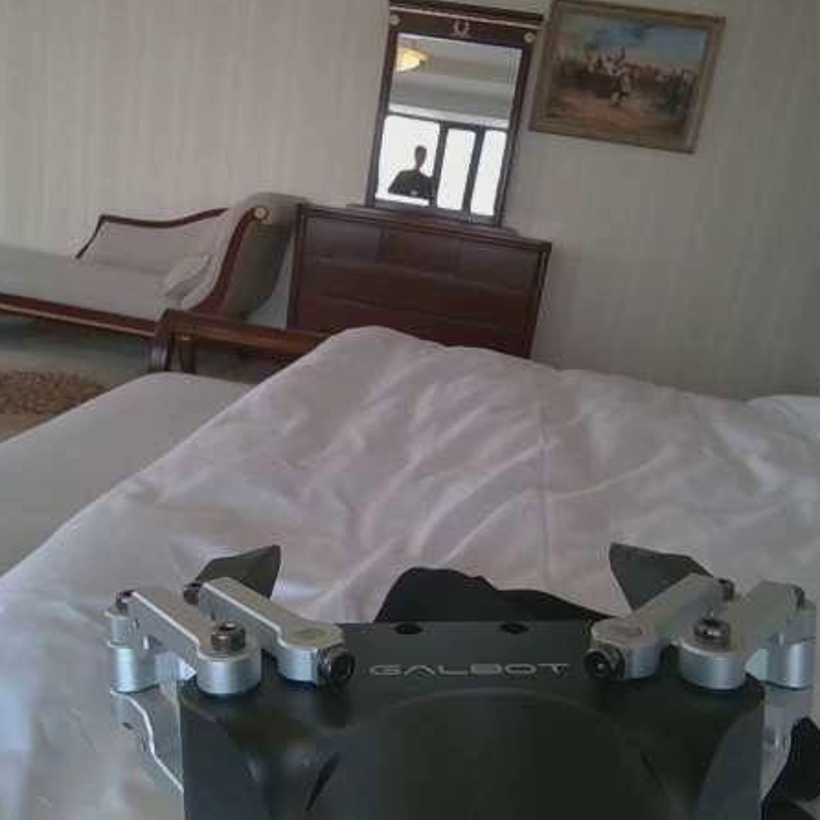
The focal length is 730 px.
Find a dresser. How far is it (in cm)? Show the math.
Pixel: (444, 282)
Edge pixels: (295, 264), (541, 293)
Span in the image = √((541 − 295)² + (293 − 264)²) = 248 px
Physical span ≈ 111.4 cm
Depth = focal length × physical span ÷ span in the image = 730 × 111.4 ÷ 248 = 327.9 cm
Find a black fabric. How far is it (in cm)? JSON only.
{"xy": [427, 594], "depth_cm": 59.7}
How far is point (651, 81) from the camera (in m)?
3.352
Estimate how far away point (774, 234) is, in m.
3.457
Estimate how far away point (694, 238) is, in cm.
350.5
